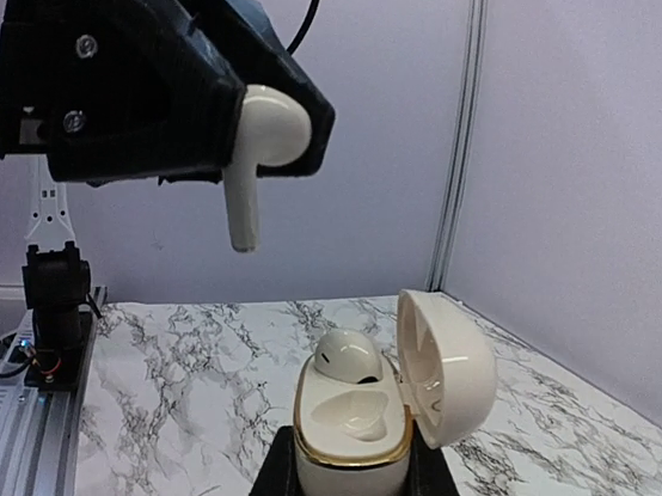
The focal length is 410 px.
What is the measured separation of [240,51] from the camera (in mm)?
101

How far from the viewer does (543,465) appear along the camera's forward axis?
37.9cm

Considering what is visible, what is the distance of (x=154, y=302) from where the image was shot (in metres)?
0.723

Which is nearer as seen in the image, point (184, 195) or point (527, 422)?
point (527, 422)

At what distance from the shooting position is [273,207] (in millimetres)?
772

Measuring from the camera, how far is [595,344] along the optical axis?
0.587 meters

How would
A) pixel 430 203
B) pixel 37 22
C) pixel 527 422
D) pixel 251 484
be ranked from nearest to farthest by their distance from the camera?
pixel 37 22 → pixel 251 484 → pixel 527 422 → pixel 430 203

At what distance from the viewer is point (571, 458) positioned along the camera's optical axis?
0.387 metres

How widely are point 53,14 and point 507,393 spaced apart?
0.613 m

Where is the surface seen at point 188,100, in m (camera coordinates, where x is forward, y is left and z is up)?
(0.067, 0.025, 0.026)

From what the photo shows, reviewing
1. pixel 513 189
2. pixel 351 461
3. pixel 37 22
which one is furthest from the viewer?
pixel 513 189

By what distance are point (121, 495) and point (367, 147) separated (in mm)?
733

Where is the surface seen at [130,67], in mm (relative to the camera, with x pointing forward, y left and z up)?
(93, 53, 47)

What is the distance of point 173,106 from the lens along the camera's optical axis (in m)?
0.070

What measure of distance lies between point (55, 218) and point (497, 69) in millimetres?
874

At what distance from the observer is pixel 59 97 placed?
91 mm

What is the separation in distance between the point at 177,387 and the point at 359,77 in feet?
2.124

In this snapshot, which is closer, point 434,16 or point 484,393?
point 484,393

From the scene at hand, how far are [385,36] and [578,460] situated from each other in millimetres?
813

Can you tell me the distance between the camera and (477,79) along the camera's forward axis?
86.1cm

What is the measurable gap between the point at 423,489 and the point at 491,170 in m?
0.861

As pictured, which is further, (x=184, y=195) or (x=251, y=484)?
(x=184, y=195)

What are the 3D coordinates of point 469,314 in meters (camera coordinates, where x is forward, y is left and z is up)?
(0.798, -0.280, -0.137)
